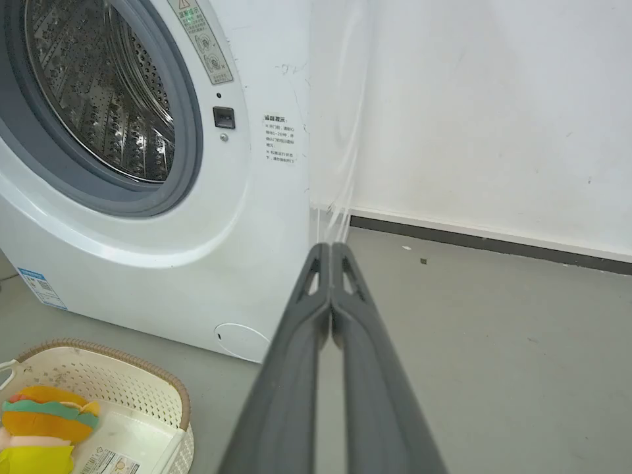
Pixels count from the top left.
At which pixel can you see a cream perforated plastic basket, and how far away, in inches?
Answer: (x=122, y=389), 21.1 inches
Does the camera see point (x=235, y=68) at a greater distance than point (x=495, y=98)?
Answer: No.
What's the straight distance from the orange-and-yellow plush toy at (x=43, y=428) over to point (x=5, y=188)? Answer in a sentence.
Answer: As the crow flies, the orange-and-yellow plush toy at (x=43, y=428) to point (x=5, y=188) is 14.5 inches.
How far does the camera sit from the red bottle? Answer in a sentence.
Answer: I don't see the red bottle anywhere in the frame.
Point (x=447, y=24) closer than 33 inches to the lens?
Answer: Yes.
